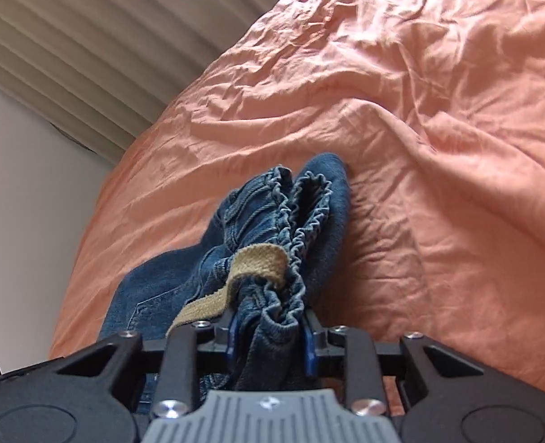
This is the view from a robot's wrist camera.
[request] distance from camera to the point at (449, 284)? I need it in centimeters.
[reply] 17.7 cm
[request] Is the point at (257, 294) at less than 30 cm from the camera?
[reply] Yes
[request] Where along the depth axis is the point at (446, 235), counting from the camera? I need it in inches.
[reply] 7.6 in
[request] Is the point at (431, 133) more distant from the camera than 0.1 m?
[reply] Yes
